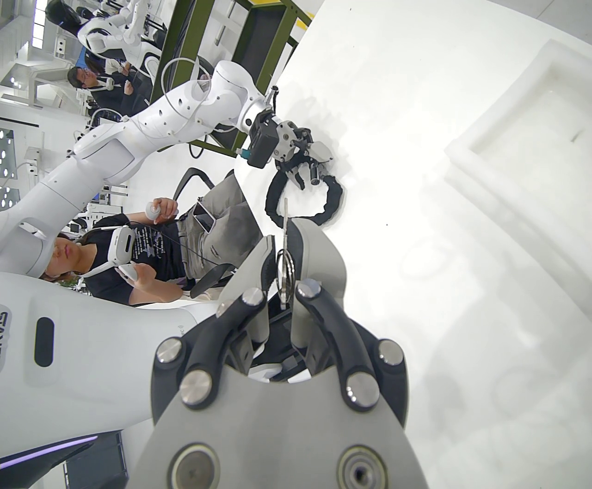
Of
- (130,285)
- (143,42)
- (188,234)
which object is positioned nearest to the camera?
(130,285)

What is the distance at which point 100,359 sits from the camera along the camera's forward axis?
1.043 feet

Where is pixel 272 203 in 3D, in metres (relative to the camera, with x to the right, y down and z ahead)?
(-0.040, -0.084, 0.565)

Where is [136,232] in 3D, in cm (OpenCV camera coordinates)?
(-62.8, -1.8, 90.2)

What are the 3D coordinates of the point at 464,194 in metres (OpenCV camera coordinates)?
(0.244, -0.058, 0.290)

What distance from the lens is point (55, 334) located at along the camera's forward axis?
0.935 ft

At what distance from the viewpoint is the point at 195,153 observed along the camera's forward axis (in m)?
2.646

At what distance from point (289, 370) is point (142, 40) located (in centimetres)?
250.7

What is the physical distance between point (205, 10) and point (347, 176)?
785 mm

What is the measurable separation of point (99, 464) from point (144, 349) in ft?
14.495

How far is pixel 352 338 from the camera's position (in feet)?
0.227

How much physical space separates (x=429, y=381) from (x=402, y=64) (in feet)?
1.670

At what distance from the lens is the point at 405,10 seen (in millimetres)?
349

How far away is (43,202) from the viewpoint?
38.0cm

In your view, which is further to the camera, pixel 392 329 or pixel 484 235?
pixel 392 329

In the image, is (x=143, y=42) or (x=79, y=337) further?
(x=143, y=42)

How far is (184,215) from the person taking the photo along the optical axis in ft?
3.504

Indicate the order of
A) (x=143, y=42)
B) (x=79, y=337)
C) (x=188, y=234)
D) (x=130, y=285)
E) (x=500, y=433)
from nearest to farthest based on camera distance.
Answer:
(x=500, y=433) → (x=79, y=337) → (x=130, y=285) → (x=188, y=234) → (x=143, y=42)

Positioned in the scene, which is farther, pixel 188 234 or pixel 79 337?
pixel 188 234

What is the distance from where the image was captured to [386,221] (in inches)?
14.56

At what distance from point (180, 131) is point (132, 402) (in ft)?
1.617

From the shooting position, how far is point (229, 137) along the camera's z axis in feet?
3.755

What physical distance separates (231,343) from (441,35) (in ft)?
1.626
